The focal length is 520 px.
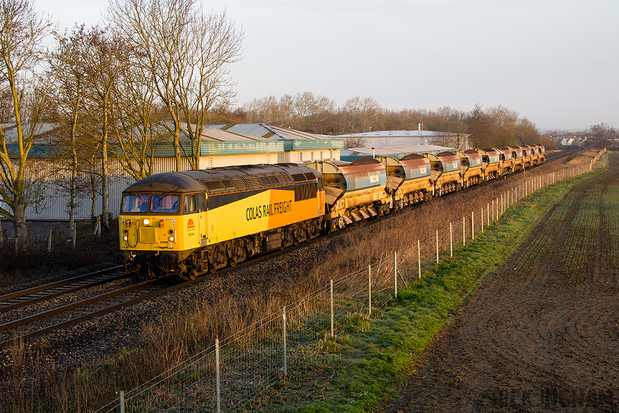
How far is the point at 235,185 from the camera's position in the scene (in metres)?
18.2

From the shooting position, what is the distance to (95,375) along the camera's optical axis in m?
9.16

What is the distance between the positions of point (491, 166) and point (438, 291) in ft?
138

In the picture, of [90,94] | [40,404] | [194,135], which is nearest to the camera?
[40,404]

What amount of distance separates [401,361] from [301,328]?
244 centimetres

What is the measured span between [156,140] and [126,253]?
14.5 meters

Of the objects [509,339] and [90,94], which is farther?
[90,94]

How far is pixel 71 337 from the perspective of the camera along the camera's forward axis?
11688 mm

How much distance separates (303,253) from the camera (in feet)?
69.7

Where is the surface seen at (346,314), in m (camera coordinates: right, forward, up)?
(0.91, 12.83, -2.67)

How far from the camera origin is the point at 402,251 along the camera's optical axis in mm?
18641

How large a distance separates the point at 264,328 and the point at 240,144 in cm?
2576

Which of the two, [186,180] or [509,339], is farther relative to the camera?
[186,180]

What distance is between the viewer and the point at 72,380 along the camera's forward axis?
901 cm

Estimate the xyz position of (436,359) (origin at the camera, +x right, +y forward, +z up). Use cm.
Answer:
(256, 1045, -310)

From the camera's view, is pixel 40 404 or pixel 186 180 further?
pixel 186 180

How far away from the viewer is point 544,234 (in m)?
25.2

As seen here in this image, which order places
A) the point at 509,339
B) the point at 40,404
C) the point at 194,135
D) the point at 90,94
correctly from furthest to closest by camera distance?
the point at 194,135
the point at 90,94
the point at 509,339
the point at 40,404

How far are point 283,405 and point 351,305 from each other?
5655mm

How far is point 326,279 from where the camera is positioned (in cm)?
1545

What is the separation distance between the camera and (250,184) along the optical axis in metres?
19.1

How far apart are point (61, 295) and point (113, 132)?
13640mm

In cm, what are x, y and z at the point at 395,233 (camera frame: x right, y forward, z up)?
(370, 2233, -115)
